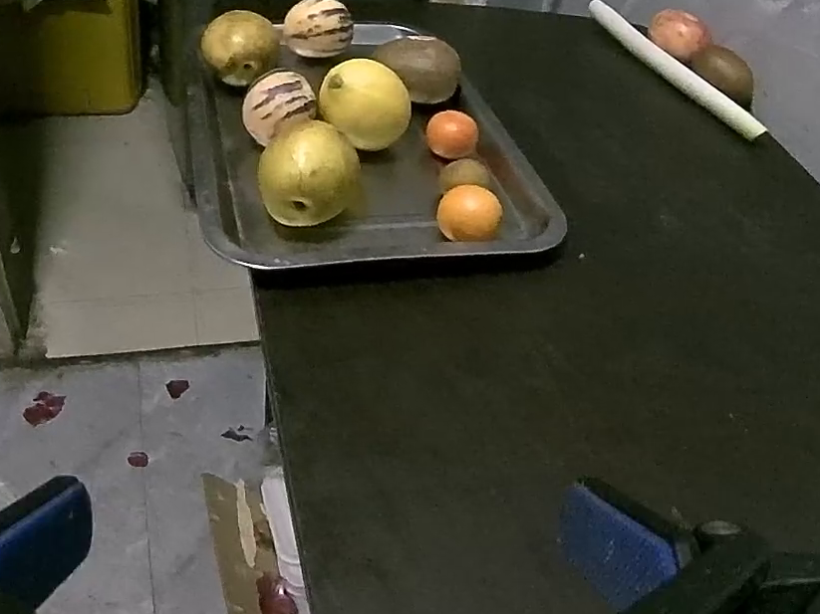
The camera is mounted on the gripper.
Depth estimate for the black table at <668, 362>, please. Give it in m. 0.357 meters.
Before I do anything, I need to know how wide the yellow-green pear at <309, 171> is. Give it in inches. 2.1 inches.
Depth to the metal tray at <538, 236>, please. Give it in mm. 400 millimeters.
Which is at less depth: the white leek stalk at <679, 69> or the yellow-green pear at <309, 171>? The yellow-green pear.
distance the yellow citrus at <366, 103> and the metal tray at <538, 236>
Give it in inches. 5.0 inches.
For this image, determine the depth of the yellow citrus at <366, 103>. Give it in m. 0.430 meters.
